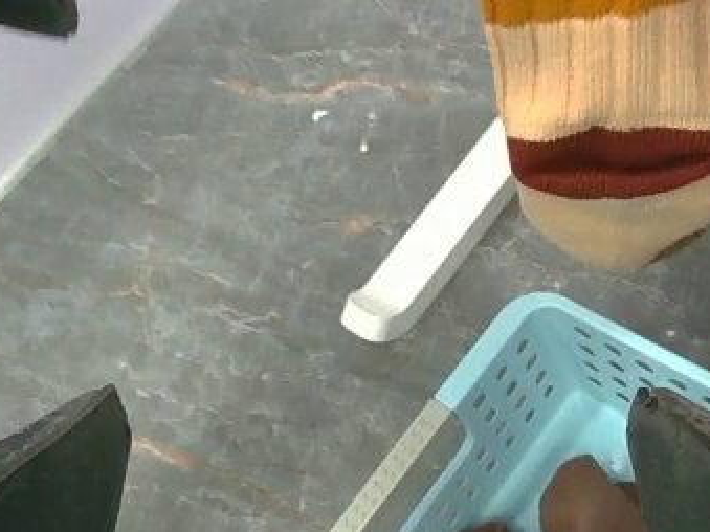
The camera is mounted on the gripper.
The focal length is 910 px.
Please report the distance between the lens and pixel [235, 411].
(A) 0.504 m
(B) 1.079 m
(A)
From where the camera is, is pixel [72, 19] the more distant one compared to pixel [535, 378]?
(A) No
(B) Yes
(A)
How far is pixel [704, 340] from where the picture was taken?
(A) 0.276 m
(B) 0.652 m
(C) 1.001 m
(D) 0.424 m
(D)
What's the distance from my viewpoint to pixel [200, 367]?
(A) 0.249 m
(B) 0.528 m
(B)
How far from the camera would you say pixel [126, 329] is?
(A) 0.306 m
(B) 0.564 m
(B)
